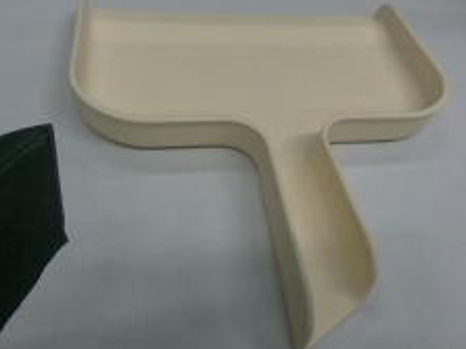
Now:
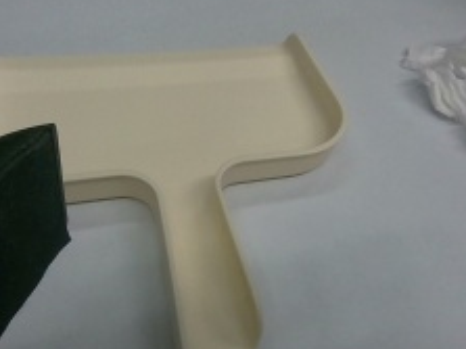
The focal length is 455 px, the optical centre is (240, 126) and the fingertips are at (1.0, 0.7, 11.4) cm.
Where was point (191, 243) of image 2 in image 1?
[300, 190]
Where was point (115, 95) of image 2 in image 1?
[215, 49]
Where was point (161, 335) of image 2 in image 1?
[270, 278]
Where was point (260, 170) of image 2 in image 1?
[361, 129]
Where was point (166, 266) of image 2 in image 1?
[276, 212]
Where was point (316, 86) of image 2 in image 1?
[413, 56]
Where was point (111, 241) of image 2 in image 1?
[214, 186]
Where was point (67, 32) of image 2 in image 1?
out of view
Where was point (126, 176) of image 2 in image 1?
[234, 122]
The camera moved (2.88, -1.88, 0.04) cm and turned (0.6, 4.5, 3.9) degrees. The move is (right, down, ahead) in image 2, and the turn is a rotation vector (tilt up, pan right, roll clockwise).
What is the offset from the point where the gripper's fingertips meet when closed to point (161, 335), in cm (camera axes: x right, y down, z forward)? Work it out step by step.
Match in image 1: (270, 278)
Lens distortion: small
Without the rotation = (270, 278) rotated by (-0.6, -4.5, -3.9) degrees = (245, 282)
Shift in x = 245 - 161 = 84 px
Pixels from centre = 245 - 240 = 5 px
Depth = (focal length × move right - pixels from centre × move ahead) / shift = (455 × 2.88 - 5 × 0.04) / 84 = (1310.4 - 0.2) / 84 = 1310.2 / 84 = 15.6 cm
Right of the camera = (x - centre x) × depth / focal length = (161 - 240) × 15.6 / 455 = -2.7 cm
Down from the camera = (y - centre y) × depth / focal length = (335 - 126) × 15.6 / 455 = 7.2 cm
Offset = (right, down, depth) - fingertips = (-2.7, 7.2, 15.6) - (1.0, 0.7, 11.4) = (-3.7, 6.5, 4.2) cm
Between the fingers? no
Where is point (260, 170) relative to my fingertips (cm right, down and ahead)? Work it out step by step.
Match in image 1: (361, 129)
Lens distortion: small
Without the rotation = (361, 129) rotated by (-0.6, -4.5, -3.9) degrees = (324, 127)
Shift in x = 324 - 260 = 64 px
Pixels from centre = 324 - 240 = 84 px
Depth = (focal length × move right - pixels from centre × move ahead) / shift = (455 × 2.88 - 84 × 0.04) / 64 = (1310.4 - 3.36) / 64 = 1307.04 / 64 = 20.4 cm
Right of the camera = (x - centre x) × depth / focal length = (260 - 240) × 20.4 / 455 = 0.9 cm
Down from the camera = (y - centre y) × depth / focal length = (170 - 126) × 20.4 / 455 = 2.0 cm
Offset = (right, down, depth) - fingertips = (0.9, 2.0, 20.4) - (1.0, 0.7, 11.4) = (-0.1, 1.3, 9.0) cm
Between the fingers? no
